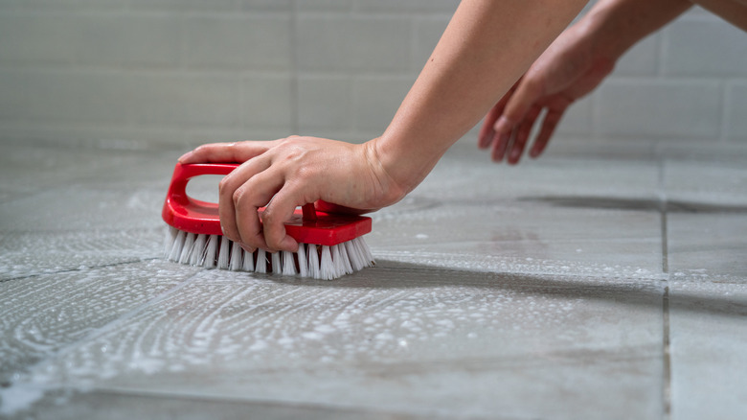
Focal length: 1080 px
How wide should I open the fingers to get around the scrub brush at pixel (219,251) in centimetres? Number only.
7.2
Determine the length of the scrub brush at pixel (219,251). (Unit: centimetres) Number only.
14.5
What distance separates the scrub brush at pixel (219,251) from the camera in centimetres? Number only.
73.8
